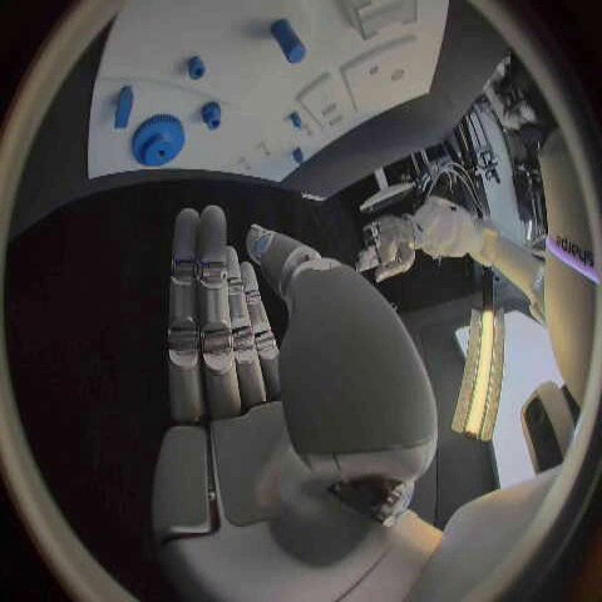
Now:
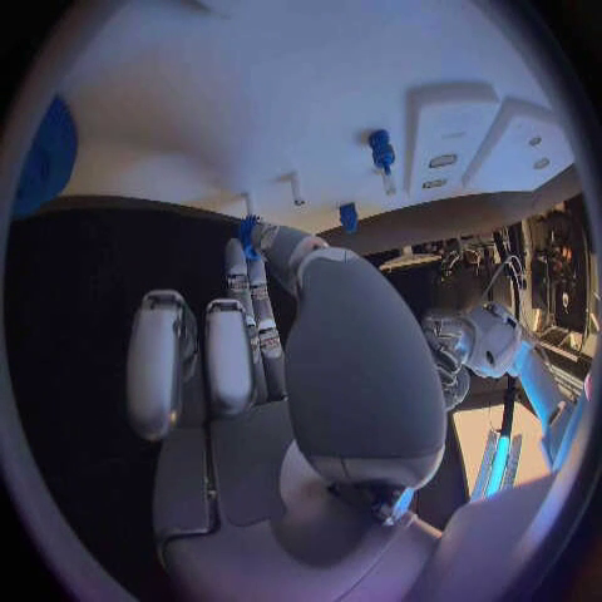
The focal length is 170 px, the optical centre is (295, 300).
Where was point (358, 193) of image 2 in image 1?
[302, 141]
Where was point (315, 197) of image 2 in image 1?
[279, 150]
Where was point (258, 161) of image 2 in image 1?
[250, 140]
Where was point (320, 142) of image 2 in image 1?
[273, 125]
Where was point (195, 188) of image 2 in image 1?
[222, 159]
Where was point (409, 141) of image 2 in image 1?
[312, 109]
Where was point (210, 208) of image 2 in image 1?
[227, 170]
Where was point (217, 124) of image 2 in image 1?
[235, 131]
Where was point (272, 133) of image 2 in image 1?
[254, 129]
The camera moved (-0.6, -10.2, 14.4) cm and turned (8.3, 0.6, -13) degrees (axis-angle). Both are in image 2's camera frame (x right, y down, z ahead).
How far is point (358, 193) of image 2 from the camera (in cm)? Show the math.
Same point in image 1: (302, 141)
Lens distortion: too large to triangulate
Depth ≈ 15.6 cm
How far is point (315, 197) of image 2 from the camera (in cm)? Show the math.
Same point in image 1: (279, 150)
Lens distortion: too large to triangulate
Depth ≈ 15.7 cm
